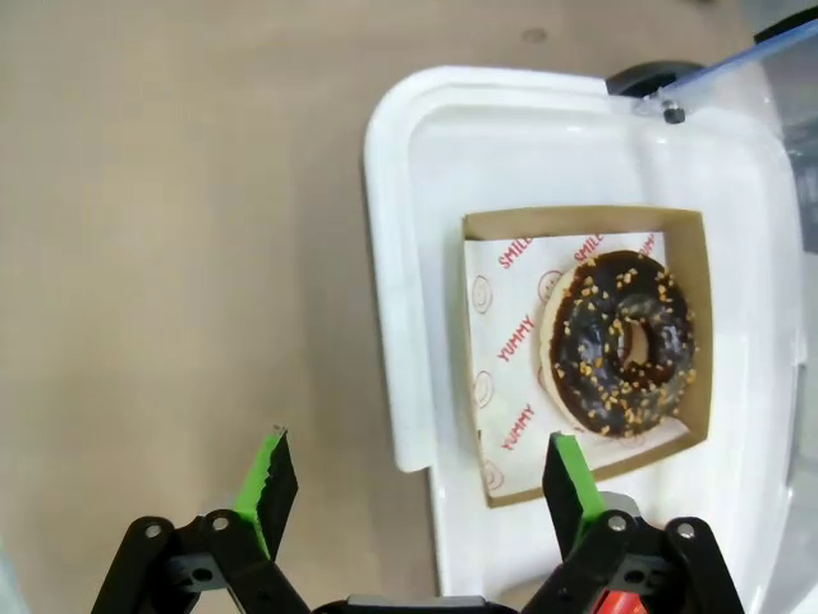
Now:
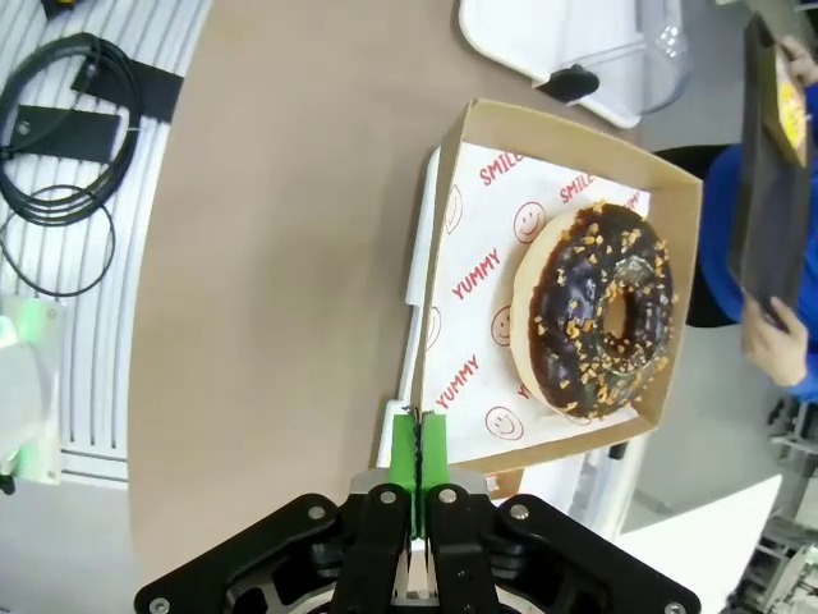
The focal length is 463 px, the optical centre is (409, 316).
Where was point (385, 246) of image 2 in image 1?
[330, 358]
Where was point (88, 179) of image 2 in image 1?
out of view
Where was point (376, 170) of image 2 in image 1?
[263, 209]
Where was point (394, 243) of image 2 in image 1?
[348, 346]
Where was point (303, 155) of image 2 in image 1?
[117, 235]
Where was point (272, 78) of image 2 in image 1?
[46, 125]
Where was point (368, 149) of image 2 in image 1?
[235, 171]
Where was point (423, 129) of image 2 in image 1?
[343, 89]
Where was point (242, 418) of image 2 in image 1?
out of view
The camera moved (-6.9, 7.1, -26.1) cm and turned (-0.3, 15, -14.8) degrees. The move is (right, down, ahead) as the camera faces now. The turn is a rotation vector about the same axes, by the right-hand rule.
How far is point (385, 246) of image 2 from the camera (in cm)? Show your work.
In image 1: (330, 358)
Lens distortion: small
Without the rotation = (330, 358) rotated by (0.3, -15, 14.8) degrees = (189, 319)
Disparity in x = 189 - 385 = -196 px
Pixels from centre = 189 - 409 = -220 px
Depth = (focal length × move right - pixels from centre × move ahead) / disparity = (463 × (-6.9) - (-220) × (-26.1)) / (-196) = (-3194.7 - 5742) / (-196) = -8936.7 / (-196) = 45.6 cm
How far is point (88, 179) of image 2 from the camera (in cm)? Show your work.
In image 1: out of view, so can't triangulate
Depth ≈ 43.4 cm
